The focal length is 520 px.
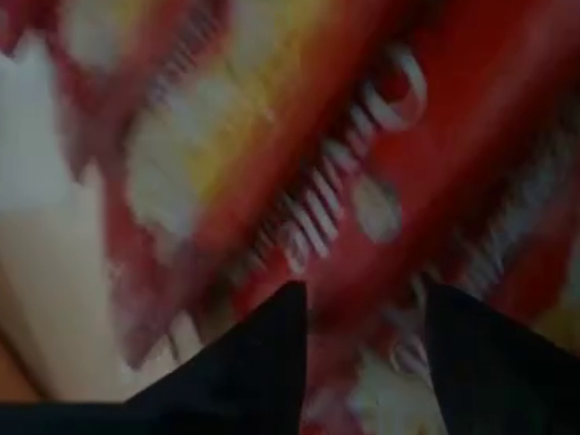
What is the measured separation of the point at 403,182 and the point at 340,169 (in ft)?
0.06

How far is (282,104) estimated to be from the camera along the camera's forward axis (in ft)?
0.40

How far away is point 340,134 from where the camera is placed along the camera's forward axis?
0.12 meters

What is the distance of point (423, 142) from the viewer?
0.345 ft

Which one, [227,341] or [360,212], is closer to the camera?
[227,341]

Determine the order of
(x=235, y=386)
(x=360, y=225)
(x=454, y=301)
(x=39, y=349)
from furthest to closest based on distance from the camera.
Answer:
1. (x=39, y=349)
2. (x=360, y=225)
3. (x=454, y=301)
4. (x=235, y=386)

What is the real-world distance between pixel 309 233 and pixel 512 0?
0.07m

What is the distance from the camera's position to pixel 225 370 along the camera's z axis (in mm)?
67

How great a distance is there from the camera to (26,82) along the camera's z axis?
10.33 inches

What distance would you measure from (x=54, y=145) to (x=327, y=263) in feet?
0.60

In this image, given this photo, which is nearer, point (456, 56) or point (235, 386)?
point (235, 386)

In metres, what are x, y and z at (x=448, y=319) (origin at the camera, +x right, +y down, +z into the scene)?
(0.027, 0.018, 0.087)

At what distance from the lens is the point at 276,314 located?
8.6 cm

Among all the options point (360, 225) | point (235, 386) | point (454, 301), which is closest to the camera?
point (235, 386)

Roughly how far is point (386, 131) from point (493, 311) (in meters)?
0.04

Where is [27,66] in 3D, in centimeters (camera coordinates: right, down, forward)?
(-12.7, -7.4, 26.0)

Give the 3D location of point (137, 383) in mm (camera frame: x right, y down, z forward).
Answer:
(-66, 72, 229)

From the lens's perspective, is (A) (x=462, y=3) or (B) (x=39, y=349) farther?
(B) (x=39, y=349)

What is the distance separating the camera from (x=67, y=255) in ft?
0.84

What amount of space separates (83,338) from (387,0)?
0.22m

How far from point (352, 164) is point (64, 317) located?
0.20 meters

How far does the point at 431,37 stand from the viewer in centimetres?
10.5

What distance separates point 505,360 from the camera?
68 mm
